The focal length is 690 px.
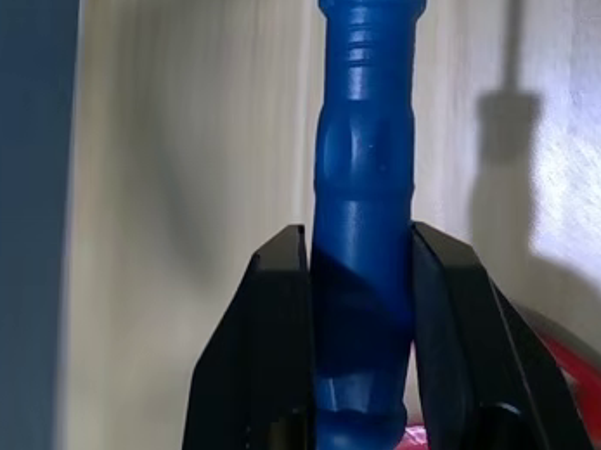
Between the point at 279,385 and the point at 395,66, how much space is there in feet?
0.20

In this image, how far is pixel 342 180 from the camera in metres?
0.12

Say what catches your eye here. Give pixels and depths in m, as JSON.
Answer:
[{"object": "blue screwdriver", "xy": [362, 281], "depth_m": 0.120}]

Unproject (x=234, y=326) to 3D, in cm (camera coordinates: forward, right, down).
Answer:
(9.8, -0.9, 1.4)

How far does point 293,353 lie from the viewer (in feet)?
0.29

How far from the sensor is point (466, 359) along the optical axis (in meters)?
0.09

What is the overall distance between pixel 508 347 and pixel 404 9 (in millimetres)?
61

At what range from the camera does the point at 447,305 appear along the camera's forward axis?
0.10 m

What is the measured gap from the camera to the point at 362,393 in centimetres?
12.0

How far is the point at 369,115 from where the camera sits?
0.12 metres

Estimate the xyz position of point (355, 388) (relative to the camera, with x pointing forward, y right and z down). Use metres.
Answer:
(0.120, 0.010, 0.029)

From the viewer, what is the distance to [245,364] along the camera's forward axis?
9.0 cm

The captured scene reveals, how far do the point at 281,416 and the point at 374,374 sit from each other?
0.04 m

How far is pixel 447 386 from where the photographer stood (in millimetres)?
96
